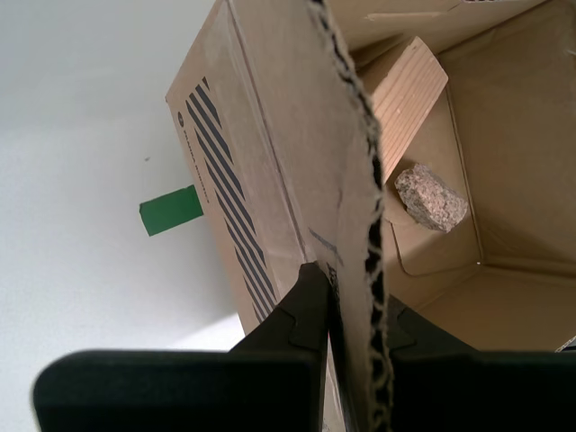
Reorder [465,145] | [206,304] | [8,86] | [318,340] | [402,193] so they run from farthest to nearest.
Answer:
[465,145], [402,193], [206,304], [8,86], [318,340]

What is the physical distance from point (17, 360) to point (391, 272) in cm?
26.5

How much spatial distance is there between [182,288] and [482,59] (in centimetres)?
31.2

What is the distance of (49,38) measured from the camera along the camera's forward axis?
0.193 metres

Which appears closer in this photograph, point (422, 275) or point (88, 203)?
point (88, 203)

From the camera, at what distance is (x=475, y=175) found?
349 millimetres

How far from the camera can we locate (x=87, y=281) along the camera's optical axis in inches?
8.18

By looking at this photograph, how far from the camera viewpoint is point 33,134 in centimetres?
19.2

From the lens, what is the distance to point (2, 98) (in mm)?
185

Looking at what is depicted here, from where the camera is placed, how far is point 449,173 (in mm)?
345

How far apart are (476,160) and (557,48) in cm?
10.9

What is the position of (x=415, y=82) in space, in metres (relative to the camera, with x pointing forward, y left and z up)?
(0.224, -0.075, 0.085)

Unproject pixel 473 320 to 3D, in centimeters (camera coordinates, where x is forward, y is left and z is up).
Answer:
(28.4, -14.3, -8.5)

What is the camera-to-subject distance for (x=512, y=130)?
1.005ft

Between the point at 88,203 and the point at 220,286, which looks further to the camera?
the point at 220,286

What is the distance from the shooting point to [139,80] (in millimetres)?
215

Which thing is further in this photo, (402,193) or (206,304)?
(402,193)

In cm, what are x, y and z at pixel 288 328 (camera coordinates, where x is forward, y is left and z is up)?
(6.4, 0.1, -2.0)

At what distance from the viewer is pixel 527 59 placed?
28.0 centimetres

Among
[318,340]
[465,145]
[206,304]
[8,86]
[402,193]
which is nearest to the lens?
[318,340]

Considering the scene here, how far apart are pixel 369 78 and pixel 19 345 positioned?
0.256m

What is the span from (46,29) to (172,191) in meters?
0.109

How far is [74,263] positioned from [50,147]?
0.220 feet
